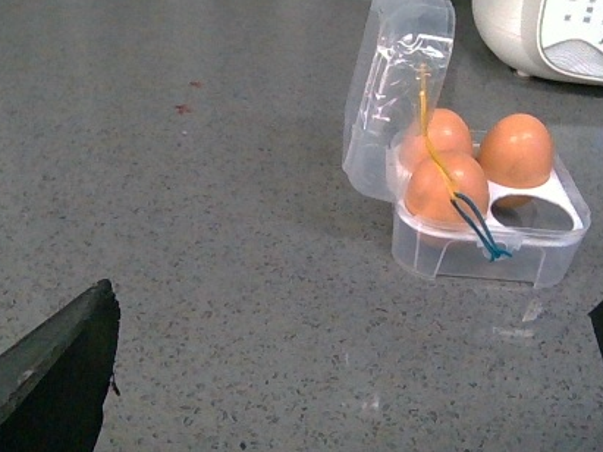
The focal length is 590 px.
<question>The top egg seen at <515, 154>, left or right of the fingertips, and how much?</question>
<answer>Around 109mm right.</answer>
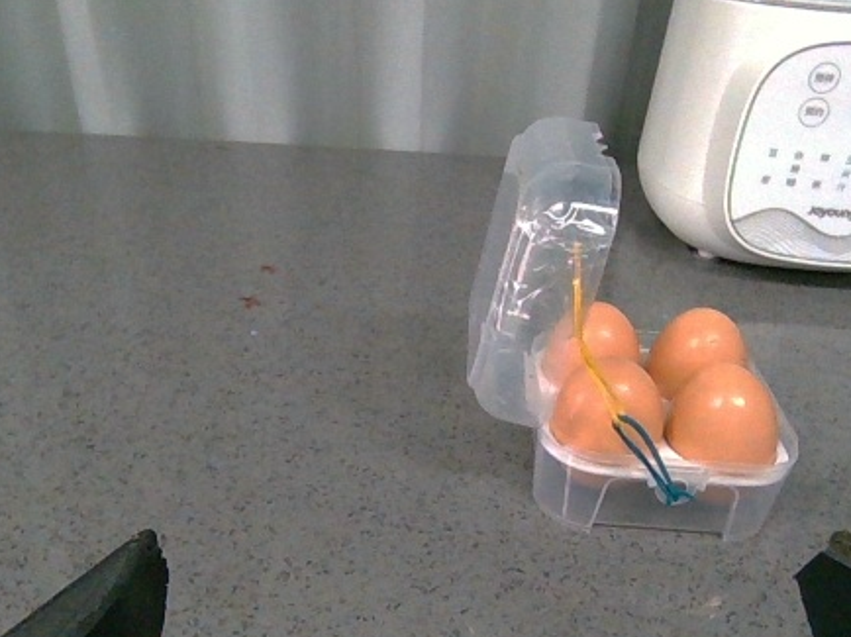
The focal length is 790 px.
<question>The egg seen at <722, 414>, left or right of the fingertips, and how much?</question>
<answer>Around 106mm right.</answer>
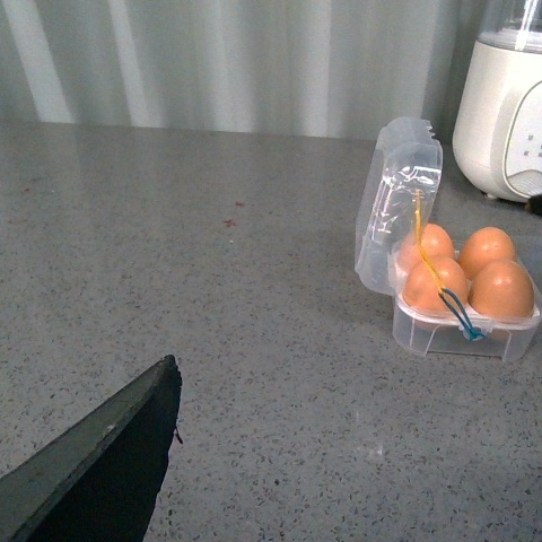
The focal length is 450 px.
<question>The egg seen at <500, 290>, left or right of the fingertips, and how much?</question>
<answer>Around 106mm right.</answer>
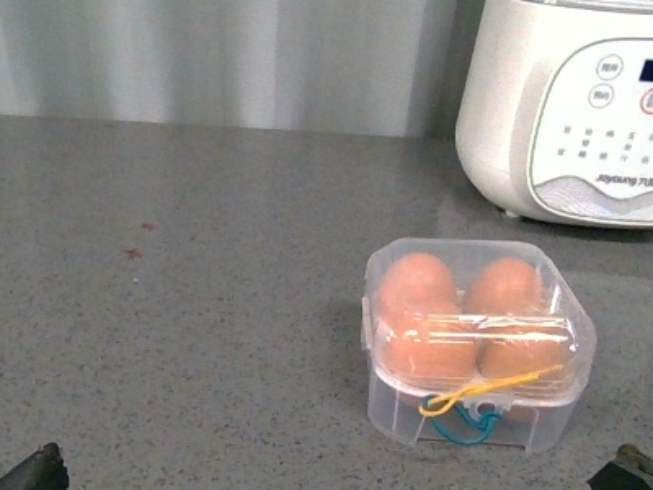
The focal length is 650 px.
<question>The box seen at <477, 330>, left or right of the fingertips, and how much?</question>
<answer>Around 83mm right.</answer>
